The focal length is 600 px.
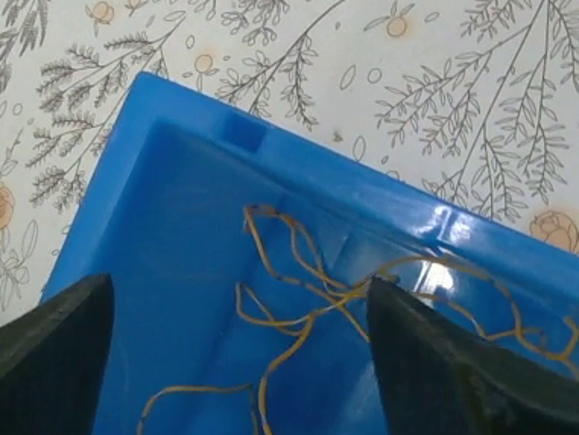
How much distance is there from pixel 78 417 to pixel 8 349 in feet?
0.10

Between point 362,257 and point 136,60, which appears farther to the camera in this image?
point 136,60

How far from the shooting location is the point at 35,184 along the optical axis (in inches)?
11.84

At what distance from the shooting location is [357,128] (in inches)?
10.05

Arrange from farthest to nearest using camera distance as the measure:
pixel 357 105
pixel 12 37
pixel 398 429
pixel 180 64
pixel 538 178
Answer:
pixel 12 37 → pixel 180 64 → pixel 357 105 → pixel 538 178 → pixel 398 429

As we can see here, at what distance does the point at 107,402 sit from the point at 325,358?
92mm

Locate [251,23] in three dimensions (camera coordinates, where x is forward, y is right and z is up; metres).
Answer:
(0.275, -0.018, 0.089)

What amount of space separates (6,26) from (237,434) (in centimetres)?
24.8

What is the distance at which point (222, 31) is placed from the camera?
0.28m

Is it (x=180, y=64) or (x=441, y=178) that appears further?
(x=180, y=64)

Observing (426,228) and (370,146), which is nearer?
(426,228)

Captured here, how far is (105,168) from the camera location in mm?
159

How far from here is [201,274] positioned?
0.21 meters

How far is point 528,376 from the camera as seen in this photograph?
0.09 meters

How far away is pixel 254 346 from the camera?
0.829 ft

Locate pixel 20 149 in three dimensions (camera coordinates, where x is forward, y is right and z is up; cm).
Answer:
(30.6, -14.3, 3.6)

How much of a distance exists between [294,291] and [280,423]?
5.5 centimetres

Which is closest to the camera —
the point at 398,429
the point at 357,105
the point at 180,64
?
the point at 398,429

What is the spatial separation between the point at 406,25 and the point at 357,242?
94mm

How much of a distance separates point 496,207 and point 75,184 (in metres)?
0.20

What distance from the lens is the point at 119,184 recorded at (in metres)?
0.16

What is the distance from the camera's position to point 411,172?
0.25 m

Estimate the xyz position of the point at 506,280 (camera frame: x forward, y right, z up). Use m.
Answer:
(0.132, 0.047, -0.014)
